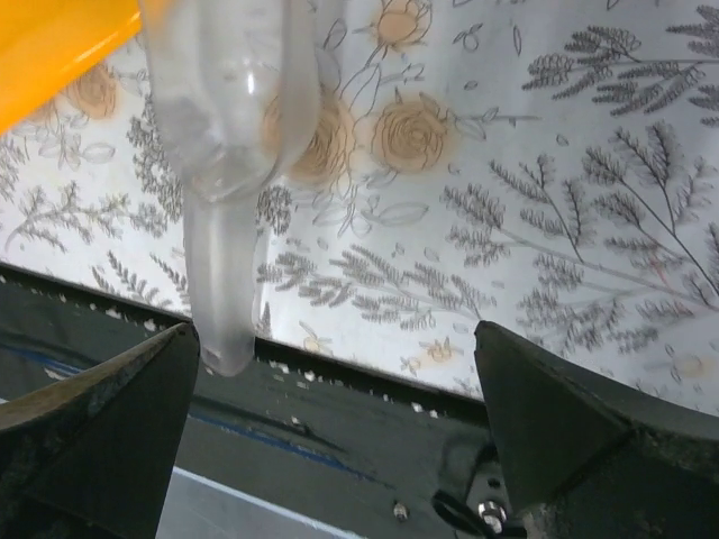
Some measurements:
Of the pair the surface at x=598, y=390 and the surface at x=46, y=85, the one farther out is the surface at x=46, y=85.
Of the pair the surface at x=616, y=368 and the surface at x=19, y=503, the one farther out is the surface at x=616, y=368.
In camera coordinates, the surface at x=591, y=203 has a depth of 6.9 in.
